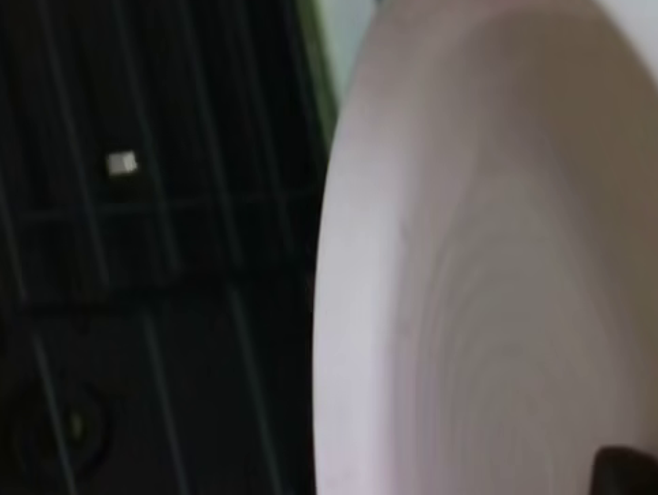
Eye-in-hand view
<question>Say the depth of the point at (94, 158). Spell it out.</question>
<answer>Three hundred thirty-three millimetres.</answer>
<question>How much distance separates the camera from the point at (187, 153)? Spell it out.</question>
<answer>Three hundred fifty-nine millimetres.</answer>
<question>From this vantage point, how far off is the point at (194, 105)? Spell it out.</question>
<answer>Three hundred sixty-four millimetres.</answer>
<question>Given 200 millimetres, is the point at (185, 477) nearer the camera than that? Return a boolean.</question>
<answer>False</answer>
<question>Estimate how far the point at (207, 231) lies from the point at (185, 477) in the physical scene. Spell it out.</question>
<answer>One hundred five millimetres.</answer>
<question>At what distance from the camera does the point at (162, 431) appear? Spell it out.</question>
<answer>Three hundred thirty-nine millimetres.</answer>
